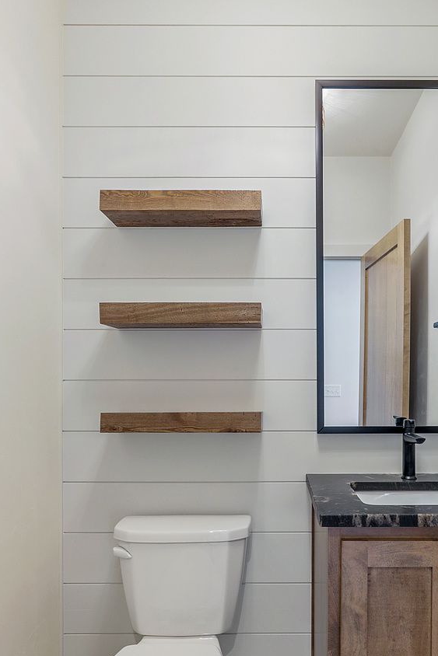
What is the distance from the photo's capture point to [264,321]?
2.04 meters

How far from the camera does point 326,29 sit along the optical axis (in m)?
2.12

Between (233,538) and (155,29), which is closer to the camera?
(233,538)

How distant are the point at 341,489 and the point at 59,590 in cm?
104

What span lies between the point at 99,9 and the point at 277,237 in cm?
96

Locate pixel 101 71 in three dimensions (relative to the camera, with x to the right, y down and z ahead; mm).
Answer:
(-384, -846, 2164)

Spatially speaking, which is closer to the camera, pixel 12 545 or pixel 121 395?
pixel 12 545

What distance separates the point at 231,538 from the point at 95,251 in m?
1.06

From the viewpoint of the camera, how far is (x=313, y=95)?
210 cm

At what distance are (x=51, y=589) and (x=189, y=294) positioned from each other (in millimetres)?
1078

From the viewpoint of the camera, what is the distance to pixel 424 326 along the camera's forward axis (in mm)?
1964

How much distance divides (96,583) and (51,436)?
534 mm

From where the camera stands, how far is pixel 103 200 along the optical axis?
1937mm

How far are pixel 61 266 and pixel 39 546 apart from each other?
0.92 meters

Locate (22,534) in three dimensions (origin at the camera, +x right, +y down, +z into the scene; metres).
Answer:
(-0.57, 0.61, 1.75)

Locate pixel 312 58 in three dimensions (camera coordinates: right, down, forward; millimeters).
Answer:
(323, -898, 2115)

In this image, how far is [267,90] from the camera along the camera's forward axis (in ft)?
6.93

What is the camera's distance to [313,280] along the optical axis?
204 centimetres

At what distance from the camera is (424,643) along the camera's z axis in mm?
1325

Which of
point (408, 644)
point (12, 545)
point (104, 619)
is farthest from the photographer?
point (104, 619)

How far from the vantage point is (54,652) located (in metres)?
1.93

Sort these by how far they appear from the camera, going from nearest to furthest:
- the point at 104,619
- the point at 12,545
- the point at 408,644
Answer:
the point at 408,644
the point at 12,545
the point at 104,619
